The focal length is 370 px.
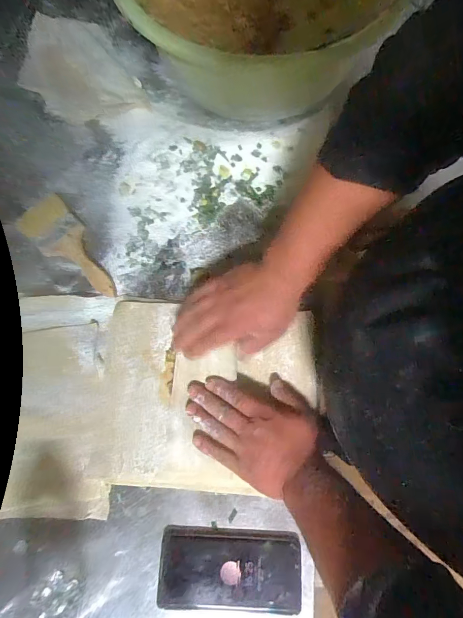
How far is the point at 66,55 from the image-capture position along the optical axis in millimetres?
665

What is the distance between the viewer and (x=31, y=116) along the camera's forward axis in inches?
24.99

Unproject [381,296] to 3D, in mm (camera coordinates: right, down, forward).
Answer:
(160, -13, 396)

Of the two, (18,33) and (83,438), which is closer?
(83,438)

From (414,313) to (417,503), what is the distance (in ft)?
0.589

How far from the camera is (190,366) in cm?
48.9

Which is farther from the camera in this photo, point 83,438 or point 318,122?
point 318,122

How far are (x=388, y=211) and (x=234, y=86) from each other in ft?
1.332

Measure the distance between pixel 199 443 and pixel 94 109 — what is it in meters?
0.584

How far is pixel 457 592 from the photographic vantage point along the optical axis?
0.280 m

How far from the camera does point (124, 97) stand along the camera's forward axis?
0.656 meters

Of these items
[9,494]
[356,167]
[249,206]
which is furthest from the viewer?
[249,206]

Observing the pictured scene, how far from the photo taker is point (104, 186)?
61.2 centimetres

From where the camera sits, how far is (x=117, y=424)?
486 mm

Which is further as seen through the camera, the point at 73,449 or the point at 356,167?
the point at 73,449

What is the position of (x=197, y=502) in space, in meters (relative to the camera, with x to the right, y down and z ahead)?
(-0.042, 0.240, 0.462)

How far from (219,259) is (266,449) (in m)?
0.281

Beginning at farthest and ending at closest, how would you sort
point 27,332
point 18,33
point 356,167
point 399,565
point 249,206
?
1. point 18,33
2. point 249,206
3. point 27,332
4. point 356,167
5. point 399,565

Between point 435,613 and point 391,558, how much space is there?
0.147 feet

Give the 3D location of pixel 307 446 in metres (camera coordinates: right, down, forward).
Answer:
(0.085, 0.153, 0.412)

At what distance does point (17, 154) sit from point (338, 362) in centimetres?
59.3

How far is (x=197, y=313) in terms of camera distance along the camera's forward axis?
45.5 centimetres

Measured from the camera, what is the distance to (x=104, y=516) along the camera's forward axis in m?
0.453
